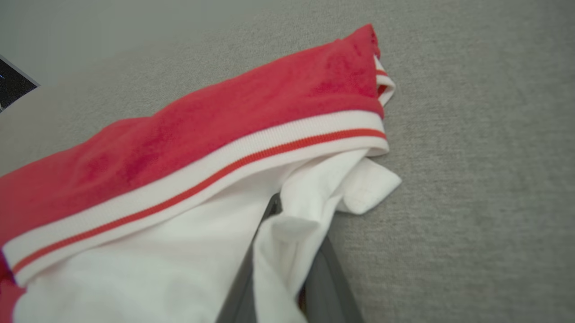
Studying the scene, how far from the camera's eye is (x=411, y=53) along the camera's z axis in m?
0.12

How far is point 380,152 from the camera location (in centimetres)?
9.0

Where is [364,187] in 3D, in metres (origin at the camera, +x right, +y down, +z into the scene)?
(0.030, 0.003, 0.086)

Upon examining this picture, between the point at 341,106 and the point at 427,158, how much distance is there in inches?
1.58

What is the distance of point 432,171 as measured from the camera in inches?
3.32

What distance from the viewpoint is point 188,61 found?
0.633 ft

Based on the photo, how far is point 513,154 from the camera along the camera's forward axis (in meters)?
0.08

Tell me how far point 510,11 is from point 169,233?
0.22 meters

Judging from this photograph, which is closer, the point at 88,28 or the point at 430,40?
the point at 430,40

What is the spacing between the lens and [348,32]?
149mm

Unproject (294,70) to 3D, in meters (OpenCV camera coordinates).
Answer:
(0.004, -0.058, 0.119)

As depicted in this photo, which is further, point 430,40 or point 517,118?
point 430,40

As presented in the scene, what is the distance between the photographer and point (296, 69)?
0.390ft

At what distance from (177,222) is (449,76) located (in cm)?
14.6

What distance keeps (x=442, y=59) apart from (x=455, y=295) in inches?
4.42

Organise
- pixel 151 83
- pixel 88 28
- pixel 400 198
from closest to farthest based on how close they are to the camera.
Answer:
1. pixel 400 198
2. pixel 151 83
3. pixel 88 28

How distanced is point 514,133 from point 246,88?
121 millimetres

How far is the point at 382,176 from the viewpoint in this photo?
0.09m

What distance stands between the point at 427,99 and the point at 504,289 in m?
0.08

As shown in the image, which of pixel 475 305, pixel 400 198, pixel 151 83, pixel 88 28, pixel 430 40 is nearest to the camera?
pixel 475 305

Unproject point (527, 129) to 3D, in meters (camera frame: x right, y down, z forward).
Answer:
(0.094, -0.019, 0.082)

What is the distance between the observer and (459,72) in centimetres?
10.5

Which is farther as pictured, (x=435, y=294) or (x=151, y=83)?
(x=151, y=83)
